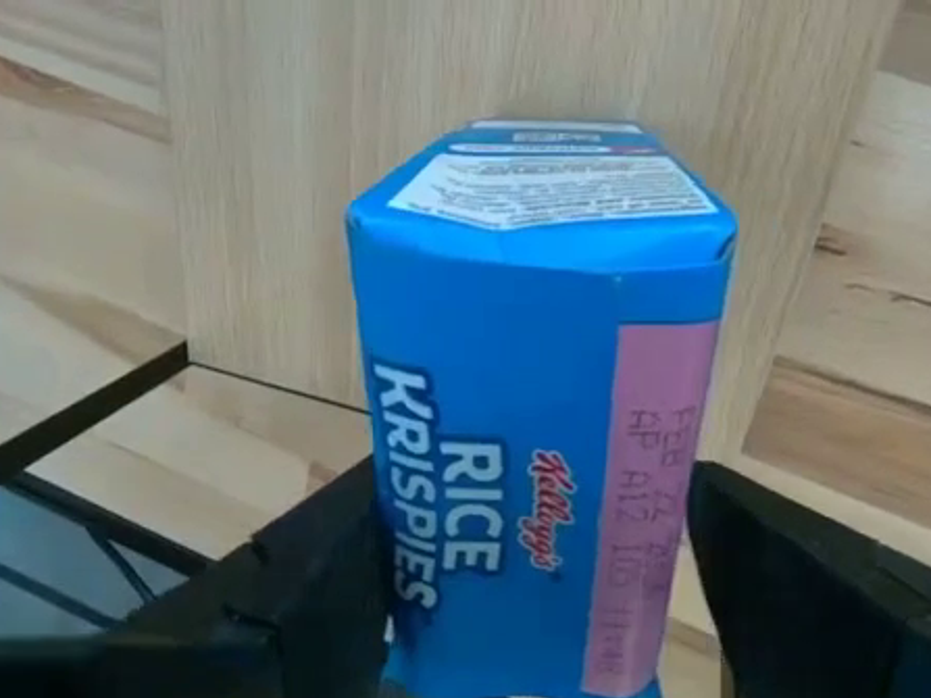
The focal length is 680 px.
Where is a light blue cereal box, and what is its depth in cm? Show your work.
Location: (525, 480)
Endpoints: (369, 409), (700, 420)
Apparent size = sqrt((700 - 369)^2 + (420 - 409)^2) = 331 px
Physical size: about 3.9 cm
Distance = focal length * physical size / apparent size = 680 * 3.9 / 331 = 8.0 cm
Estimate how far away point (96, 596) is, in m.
0.412
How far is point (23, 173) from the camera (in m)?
0.297
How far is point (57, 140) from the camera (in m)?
0.284
